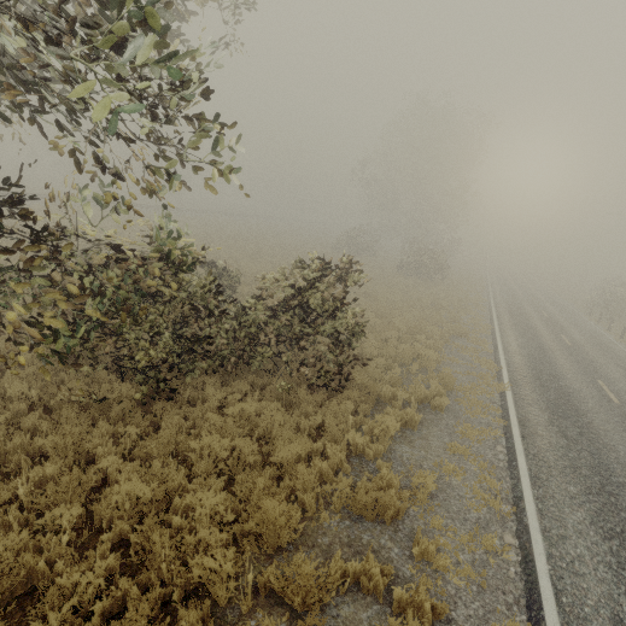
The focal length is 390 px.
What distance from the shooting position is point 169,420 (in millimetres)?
7846

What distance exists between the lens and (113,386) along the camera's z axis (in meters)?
8.34

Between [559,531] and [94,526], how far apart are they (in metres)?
7.43

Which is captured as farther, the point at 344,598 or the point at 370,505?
the point at 370,505

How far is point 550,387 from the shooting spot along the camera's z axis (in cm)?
1288

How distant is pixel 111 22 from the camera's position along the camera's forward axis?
386cm

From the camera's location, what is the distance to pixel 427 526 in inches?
253

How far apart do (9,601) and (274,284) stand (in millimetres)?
6918

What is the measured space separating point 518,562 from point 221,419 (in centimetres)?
580

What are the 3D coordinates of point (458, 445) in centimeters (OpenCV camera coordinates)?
(335, 302, 865)

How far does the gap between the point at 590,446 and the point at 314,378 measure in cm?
722

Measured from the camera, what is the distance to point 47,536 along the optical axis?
5.22 meters

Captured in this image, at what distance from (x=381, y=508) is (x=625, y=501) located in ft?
17.5

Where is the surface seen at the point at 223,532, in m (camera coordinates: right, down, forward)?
(-1.22, 3.05, 5.56)

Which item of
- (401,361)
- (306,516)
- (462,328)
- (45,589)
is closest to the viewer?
(45,589)

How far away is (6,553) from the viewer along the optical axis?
15.4ft

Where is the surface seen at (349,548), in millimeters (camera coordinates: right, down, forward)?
(562, 3497, 5806)

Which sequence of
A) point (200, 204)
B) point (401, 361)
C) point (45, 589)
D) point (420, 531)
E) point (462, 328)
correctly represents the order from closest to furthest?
point (45, 589) < point (420, 531) < point (401, 361) < point (462, 328) < point (200, 204)

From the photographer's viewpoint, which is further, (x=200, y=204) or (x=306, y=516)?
(x=200, y=204)
